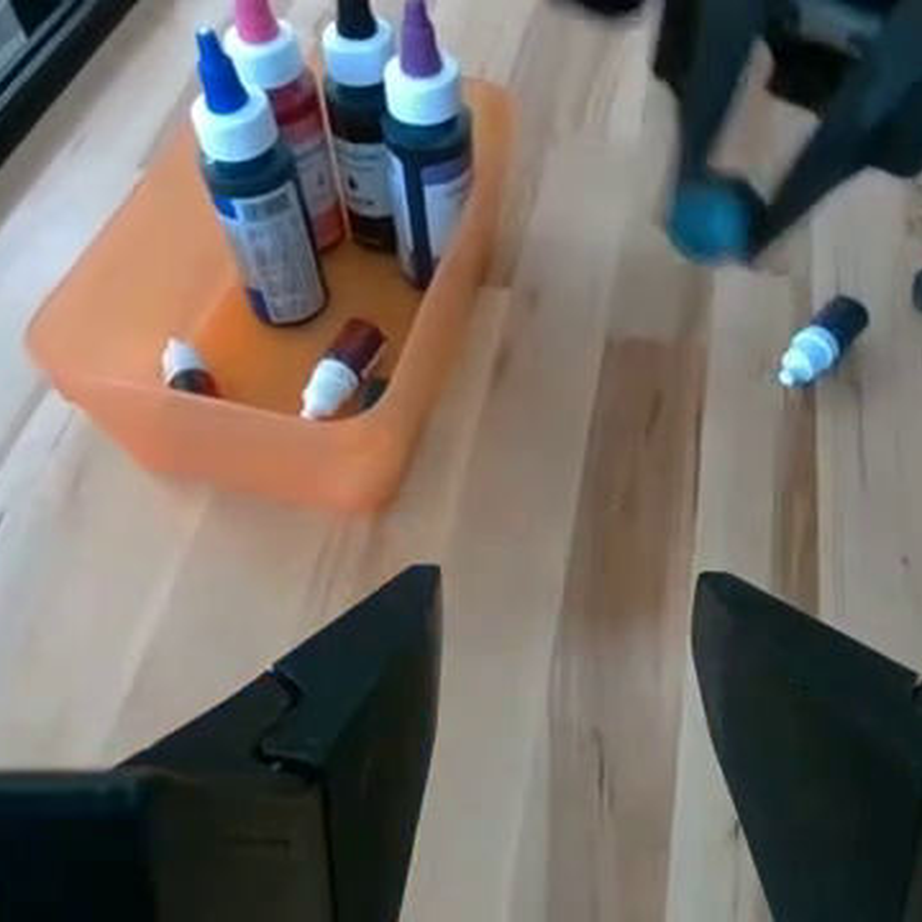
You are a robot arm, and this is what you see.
**Question:** Can you confirm the white cap at (334, 380) lies to the right of the end effector?
**Answer:** No

**Question:** Is the orange tray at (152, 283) positioned less than 71 cm from the arm's fingertips?
**Answer:** Yes

**Question:** Going 10 cm along the direction the fingers point: short of the white cap at (334, 380) still?
**Answer:** Yes

